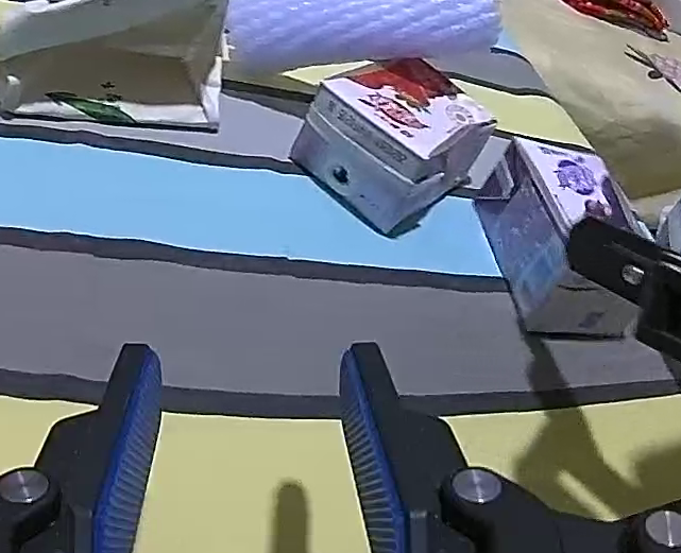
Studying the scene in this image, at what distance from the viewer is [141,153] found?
222mm

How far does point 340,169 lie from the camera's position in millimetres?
241

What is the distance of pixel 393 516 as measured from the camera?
82mm

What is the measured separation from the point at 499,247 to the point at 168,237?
0.424 ft

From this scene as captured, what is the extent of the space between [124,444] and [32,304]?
93mm

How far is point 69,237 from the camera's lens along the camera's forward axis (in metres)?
0.186

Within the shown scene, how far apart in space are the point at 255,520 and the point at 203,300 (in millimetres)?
69

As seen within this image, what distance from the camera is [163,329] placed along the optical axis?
0.179m

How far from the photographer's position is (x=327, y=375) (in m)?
0.190

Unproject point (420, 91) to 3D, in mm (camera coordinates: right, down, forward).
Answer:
(34, -75, 262)

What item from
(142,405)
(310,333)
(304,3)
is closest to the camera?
(142,405)

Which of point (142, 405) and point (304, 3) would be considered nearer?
point (142, 405)

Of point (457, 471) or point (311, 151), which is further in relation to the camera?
point (311, 151)

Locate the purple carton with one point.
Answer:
[558,222]

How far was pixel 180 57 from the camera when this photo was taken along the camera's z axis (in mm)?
236

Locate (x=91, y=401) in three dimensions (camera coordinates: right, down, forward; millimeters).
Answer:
(-62, 33, 156)

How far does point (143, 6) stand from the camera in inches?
8.10

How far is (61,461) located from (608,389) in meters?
0.202
